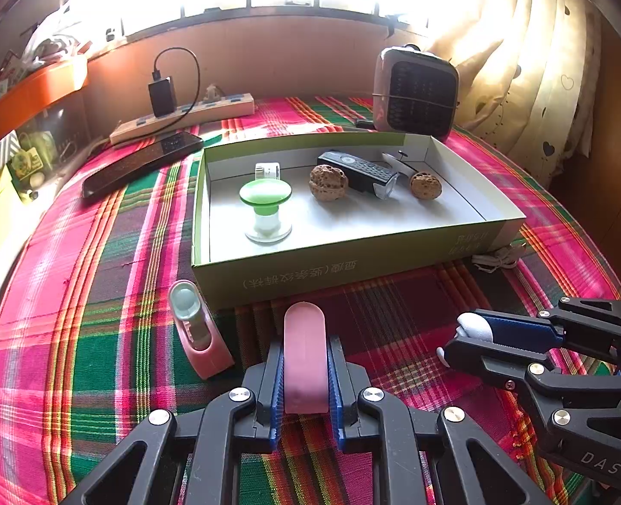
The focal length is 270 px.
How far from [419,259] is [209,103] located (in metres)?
0.42

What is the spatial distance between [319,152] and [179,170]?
0.491ft

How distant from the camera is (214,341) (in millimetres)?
106

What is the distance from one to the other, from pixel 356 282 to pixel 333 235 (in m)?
0.04

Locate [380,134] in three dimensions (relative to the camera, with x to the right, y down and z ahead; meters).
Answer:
(0.071, -0.121, 0.245)

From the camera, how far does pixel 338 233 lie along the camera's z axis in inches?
7.27

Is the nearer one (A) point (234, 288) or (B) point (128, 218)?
(A) point (234, 288)

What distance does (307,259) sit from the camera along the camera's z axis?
126mm

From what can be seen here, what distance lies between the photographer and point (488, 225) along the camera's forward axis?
0.15 meters

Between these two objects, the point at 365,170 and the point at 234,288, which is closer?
the point at 234,288

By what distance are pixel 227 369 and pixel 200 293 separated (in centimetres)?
4.1

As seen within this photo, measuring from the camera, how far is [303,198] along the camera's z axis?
0.21 meters

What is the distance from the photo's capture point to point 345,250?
129 millimetres

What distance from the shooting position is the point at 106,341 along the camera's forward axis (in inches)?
4.62

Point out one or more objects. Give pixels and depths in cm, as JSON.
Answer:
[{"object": "heater", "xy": [418, 93], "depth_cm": 27.9}, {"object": "power strip", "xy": [188, 120], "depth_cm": 36.1}, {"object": "shallow green box", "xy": [347, 263], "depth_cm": 13.8}, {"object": "small white jar", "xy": [268, 171], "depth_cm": 19.5}, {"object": "ball", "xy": [474, 327], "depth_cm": 10.9}, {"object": "dark handset", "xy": [141, 164], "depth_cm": 24.8}]

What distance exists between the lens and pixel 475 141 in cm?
41.3

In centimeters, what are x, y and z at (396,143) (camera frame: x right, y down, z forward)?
(9.1, -11.8, 25.6)

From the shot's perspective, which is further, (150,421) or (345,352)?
(345,352)
